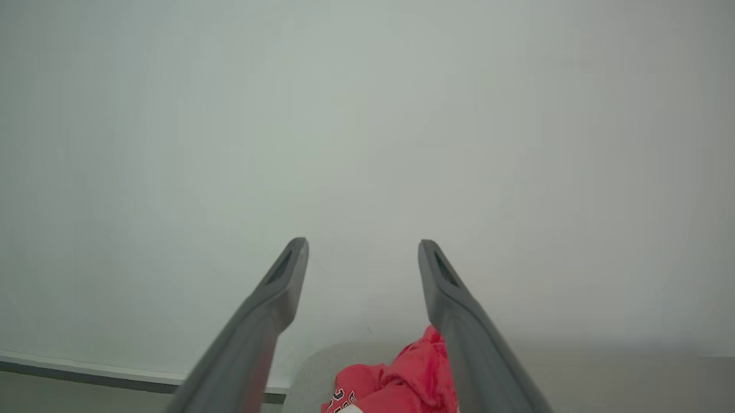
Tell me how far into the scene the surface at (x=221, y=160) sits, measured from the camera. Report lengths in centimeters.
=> Approximately 50.3 cm
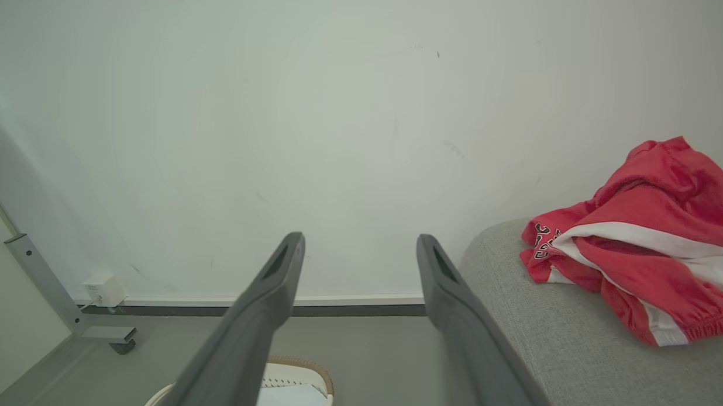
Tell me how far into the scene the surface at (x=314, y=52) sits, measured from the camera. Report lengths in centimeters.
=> Approximately 53.0 cm
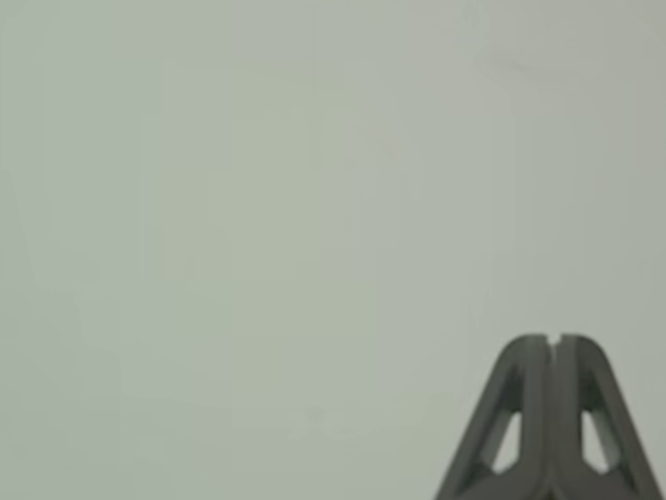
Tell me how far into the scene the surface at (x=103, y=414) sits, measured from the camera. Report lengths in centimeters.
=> Approximately 70.1 cm
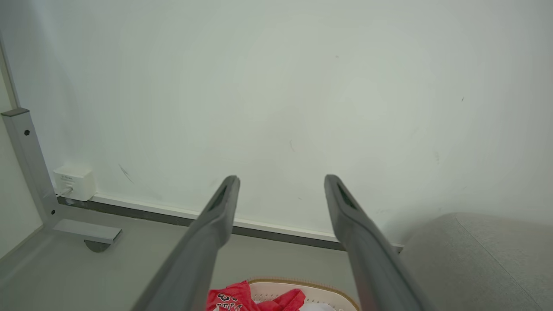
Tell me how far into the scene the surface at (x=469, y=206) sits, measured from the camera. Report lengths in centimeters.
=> Approximately 71.7 cm
